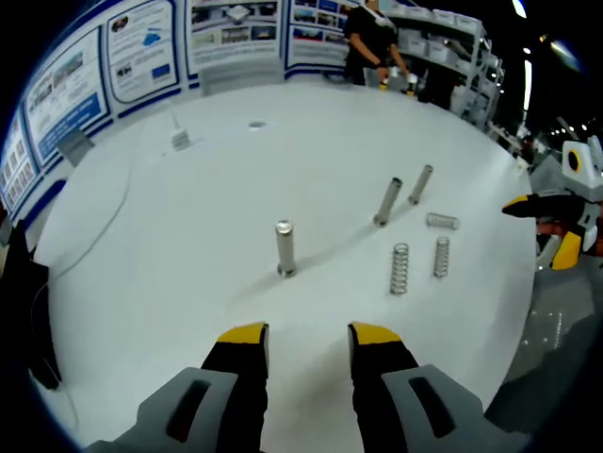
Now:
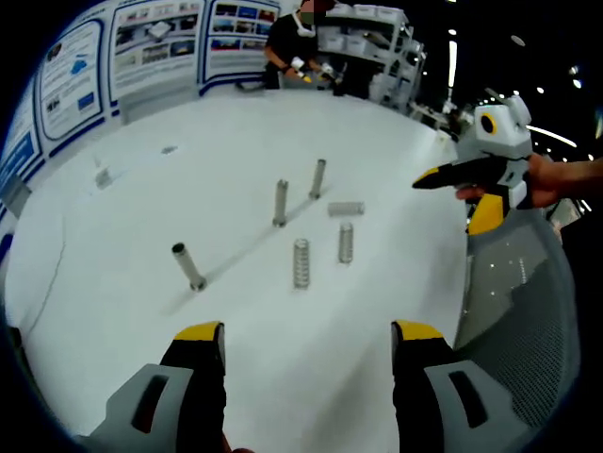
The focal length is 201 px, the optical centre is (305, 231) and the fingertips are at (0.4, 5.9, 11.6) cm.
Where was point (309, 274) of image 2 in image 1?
[406, 282]
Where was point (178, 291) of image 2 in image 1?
[265, 272]
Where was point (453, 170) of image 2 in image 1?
[539, 201]
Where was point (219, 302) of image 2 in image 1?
[309, 293]
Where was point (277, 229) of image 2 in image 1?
[376, 228]
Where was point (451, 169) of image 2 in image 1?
[538, 200]
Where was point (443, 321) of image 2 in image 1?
[502, 355]
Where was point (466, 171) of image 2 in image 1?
[550, 205]
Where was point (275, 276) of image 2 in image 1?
[371, 277]
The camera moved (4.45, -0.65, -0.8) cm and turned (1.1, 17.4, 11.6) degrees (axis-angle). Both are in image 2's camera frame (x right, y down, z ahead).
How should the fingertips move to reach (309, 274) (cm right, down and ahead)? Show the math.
In image 1: (406, 282)
Lens distortion: too large to triangulate
Depth by eye ≈ 19.9 cm
Right of the camera ≈ 0.5 cm
Down from the camera ≈ 4.4 cm
From the fingertips = (right, down, depth) − fingertips = (0.5, 4.4, 19.9) − (0.4, 5.9, 11.6) = (0.1, -1.5, 8.3) cm
Between the fingers? no
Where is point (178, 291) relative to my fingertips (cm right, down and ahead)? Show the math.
In image 1: (265, 272)
Lens distortion: too large to triangulate
Depth by eye ≈ 16.1 cm
Right of the camera ≈ -12.3 cm
Down from the camera ≈ 5.8 cm
From the fingertips = (right, down, depth) − fingertips = (-12.3, 5.8, 16.1) − (0.4, 5.9, 11.6) = (-12.7, -0.1, 4.5) cm
Between the fingers? no
